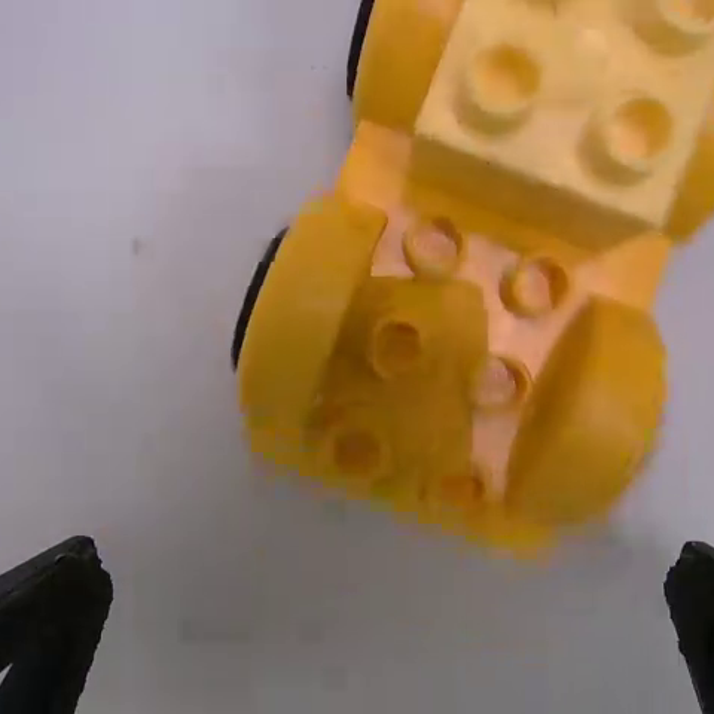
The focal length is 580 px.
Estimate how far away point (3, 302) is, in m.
0.107
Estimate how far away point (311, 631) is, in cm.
10.9
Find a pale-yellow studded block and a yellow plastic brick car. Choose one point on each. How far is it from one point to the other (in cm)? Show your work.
Pale-yellow studded block: at (560, 118), depth ≈ 6.8 cm
Yellow plastic brick car: at (448, 350), depth ≈ 8.4 cm
Difference in the image plane ≈ 2.9 cm
Depth difference = 8.4 − 6.8 = 1.6 cm
Distance = √(difference in the image plane² + depth difference²) = √(2.9² + 1.6²) = 3.3 cm
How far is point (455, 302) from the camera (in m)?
0.084
